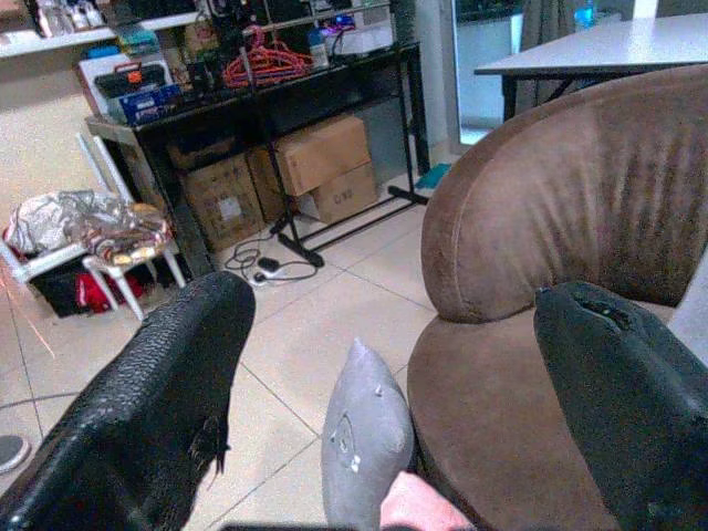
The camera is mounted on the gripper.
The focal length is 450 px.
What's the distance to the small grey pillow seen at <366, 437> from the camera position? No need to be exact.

I'd estimate 67 cm.

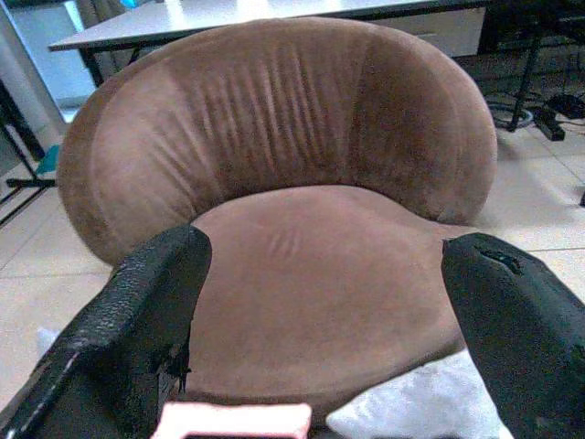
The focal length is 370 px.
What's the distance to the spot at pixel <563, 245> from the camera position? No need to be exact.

I'd estimate 115 cm.

